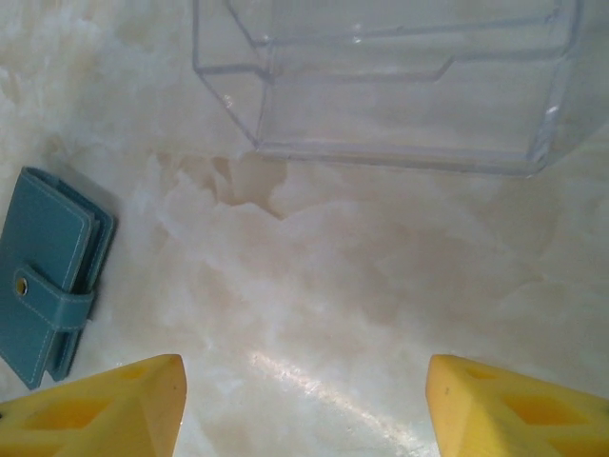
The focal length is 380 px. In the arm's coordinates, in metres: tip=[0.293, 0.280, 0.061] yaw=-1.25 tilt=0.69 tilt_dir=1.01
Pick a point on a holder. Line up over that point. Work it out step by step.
Holder: pixel (48, 276)
Spot straight below the gripper: (369, 335)
Error right in the image ≈ -0.167 m
Error up in the image ≈ 0.018 m
Image right, in the arm's axes = (cos(yaw), sin(yaw)) = (cos(-1.25), sin(-1.25)) = (0.315, -0.949)
Image up, in the arm's axes = (-sin(yaw), cos(yaw)) = (0.949, 0.315)
Move = error right * image right + error up * image up = -0.167 * (0.315, -0.949) + 0.018 * (0.949, 0.315) = (-0.036, 0.164) m
Goal = tip + move = (0.293, 0.280) + (-0.036, 0.164) = (0.257, 0.444) m
Distance to move = sqrt((-0.036)^2 + 0.164^2) = 0.168 m
Lined up before the move (within 0.02 m)? 0.168 >= 0.02, so no
